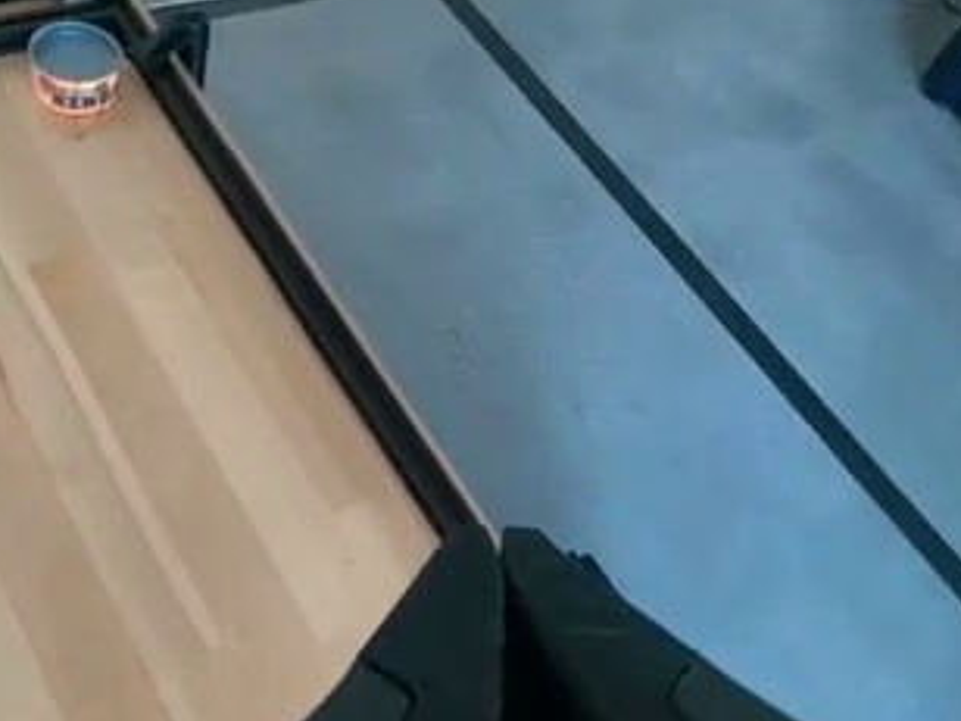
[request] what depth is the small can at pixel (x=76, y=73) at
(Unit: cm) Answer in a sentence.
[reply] The distance from the camera to the small can at pixel (x=76, y=73) is 72.4 centimeters.
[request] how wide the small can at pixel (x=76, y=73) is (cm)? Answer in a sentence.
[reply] The physical width of the small can at pixel (x=76, y=73) comes out to 6.5 centimeters.
